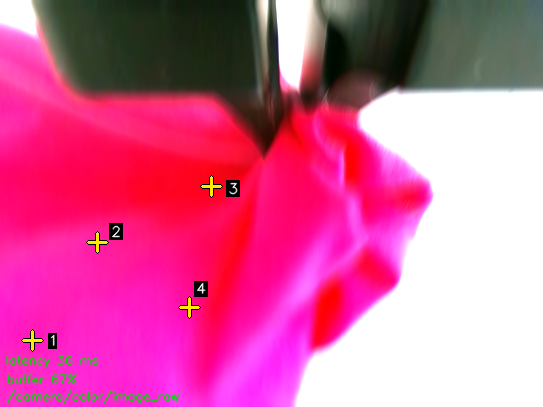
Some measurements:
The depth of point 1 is 14 cm.
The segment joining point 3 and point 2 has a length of 6 cm.
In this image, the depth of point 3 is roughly 16 cm.
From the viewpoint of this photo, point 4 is 15 cm away.
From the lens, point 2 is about 15 cm away.
